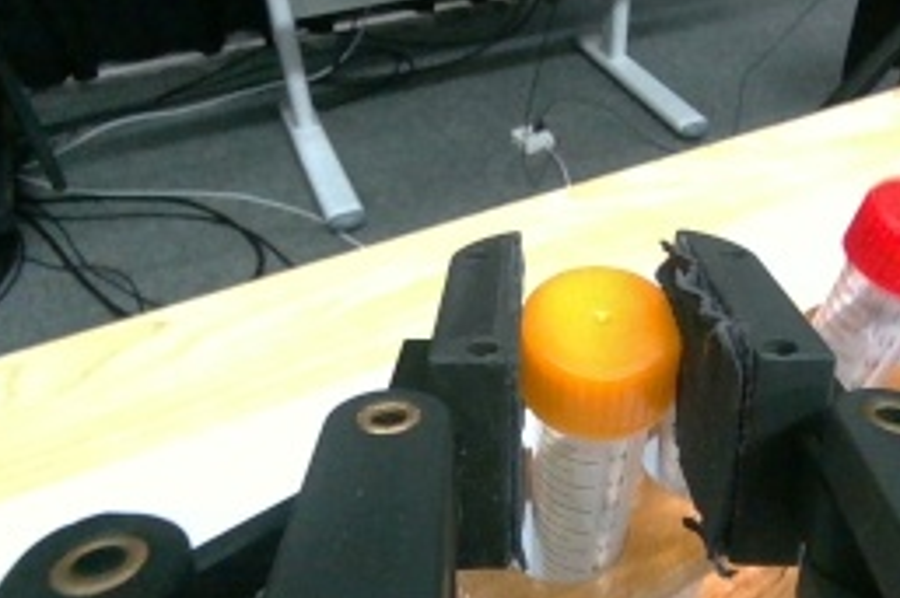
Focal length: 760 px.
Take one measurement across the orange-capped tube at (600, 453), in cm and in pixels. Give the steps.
Actual size ~ 4.4 cm
Edge pixels: (600, 267), (600, 571)
Size in the image = 571 - 267 = 304 px
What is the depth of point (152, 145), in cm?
160.8
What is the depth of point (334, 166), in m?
1.46
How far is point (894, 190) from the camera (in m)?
0.12
